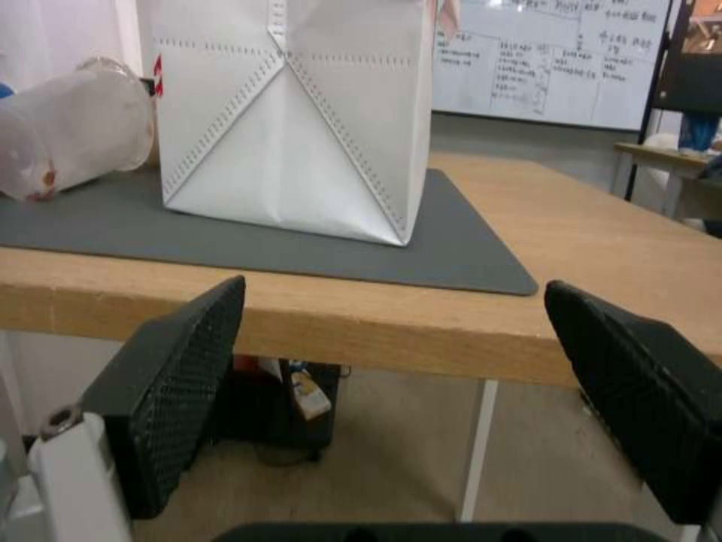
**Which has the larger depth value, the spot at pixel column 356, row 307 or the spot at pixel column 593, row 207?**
The spot at pixel column 593, row 207.

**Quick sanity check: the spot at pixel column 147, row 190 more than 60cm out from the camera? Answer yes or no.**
No.

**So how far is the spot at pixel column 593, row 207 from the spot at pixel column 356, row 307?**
34.3cm.

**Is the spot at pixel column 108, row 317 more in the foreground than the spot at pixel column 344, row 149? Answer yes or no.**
Yes.

